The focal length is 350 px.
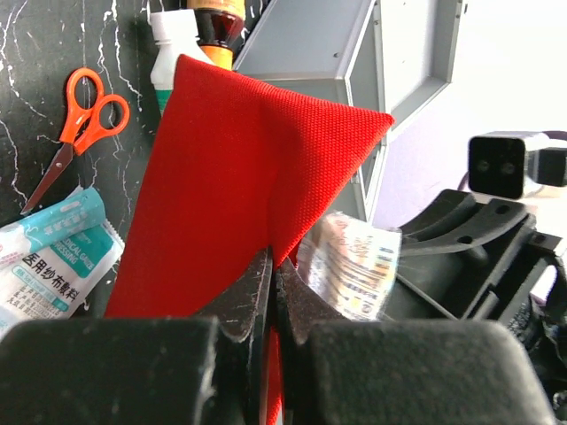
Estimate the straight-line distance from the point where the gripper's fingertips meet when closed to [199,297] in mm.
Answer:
44

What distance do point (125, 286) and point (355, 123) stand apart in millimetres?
154

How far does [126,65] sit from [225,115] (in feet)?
0.377

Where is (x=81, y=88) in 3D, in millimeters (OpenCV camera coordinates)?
(-114, -73, 200)

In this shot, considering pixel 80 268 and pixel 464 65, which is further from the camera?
pixel 464 65

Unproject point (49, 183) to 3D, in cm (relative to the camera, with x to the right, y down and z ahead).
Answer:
(-12.7, -1.7, 19.1)

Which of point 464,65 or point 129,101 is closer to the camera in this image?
point 129,101

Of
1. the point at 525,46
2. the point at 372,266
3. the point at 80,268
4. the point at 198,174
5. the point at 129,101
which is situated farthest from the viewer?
the point at 525,46

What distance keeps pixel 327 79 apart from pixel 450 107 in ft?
1.701

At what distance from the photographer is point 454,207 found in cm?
21.7

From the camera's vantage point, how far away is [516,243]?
19.0cm

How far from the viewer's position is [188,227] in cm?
16.9

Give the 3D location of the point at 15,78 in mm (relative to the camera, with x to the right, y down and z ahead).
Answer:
(-129, -68, 169)

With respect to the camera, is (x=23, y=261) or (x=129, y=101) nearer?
(x=23, y=261)

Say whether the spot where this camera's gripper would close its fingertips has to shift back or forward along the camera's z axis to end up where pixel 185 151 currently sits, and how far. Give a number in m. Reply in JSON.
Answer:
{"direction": "forward", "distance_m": 0.022}

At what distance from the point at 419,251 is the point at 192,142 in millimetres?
128

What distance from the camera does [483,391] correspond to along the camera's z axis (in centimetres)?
3.0

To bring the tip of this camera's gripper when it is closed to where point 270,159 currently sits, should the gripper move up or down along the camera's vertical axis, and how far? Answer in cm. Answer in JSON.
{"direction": "up", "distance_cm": 4.1}

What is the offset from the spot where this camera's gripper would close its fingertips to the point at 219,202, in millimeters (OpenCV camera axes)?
(-24, -25, 9)

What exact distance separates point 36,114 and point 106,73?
5.3cm

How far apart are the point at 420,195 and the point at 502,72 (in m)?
0.272

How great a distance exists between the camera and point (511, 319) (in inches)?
7.54

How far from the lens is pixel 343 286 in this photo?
0.440ft

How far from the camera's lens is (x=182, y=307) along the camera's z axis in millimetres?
172

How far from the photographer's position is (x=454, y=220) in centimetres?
21.3

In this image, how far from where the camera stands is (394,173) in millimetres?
747

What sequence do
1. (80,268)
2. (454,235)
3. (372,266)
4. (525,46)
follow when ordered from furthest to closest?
(525,46) > (80,268) > (454,235) > (372,266)
